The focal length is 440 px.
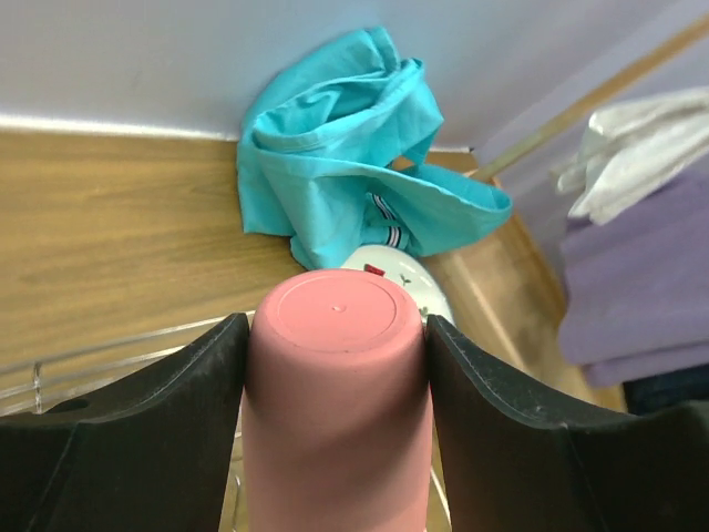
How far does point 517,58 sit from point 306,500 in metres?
0.669

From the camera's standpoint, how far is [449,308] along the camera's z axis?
1.989 feet

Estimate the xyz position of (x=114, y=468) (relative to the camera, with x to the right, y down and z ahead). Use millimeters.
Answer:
(-37, 30, 65)

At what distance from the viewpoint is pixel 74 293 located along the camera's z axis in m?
0.354

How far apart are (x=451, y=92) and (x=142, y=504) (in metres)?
0.666

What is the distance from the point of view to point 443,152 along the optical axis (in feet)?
2.613

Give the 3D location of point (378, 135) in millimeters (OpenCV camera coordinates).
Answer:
(23, -149, 476)

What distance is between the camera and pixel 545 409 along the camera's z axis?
0.235 ft

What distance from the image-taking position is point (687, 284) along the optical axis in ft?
1.578

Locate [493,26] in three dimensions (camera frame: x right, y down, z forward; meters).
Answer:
(0.169, -0.304, 0.533)

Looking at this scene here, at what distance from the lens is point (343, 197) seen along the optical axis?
45.0 centimetres

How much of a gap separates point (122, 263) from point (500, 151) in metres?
0.704

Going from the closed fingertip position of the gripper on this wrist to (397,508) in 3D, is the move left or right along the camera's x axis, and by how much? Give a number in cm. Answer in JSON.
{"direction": "right", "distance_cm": 1.9}

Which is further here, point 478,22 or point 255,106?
point 478,22

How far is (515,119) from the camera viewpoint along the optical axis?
0.809 metres

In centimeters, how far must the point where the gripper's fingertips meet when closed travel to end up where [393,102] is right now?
30.0

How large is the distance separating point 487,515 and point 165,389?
0.067 meters

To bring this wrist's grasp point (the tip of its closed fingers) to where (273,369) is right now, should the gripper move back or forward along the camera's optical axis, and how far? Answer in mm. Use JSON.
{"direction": "back", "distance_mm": 28}

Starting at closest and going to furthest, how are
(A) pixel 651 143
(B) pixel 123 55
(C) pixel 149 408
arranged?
1. (C) pixel 149 408
2. (B) pixel 123 55
3. (A) pixel 651 143

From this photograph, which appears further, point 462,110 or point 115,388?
point 462,110

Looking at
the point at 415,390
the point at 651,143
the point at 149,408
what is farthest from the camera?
the point at 651,143

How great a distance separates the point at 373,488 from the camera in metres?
0.128

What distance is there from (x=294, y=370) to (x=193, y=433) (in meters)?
0.031

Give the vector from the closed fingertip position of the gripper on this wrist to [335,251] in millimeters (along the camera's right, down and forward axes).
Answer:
(-18, -41, 321)

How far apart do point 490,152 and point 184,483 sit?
0.866 m

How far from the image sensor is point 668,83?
63.9cm

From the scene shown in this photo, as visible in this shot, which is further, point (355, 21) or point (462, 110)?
point (462, 110)
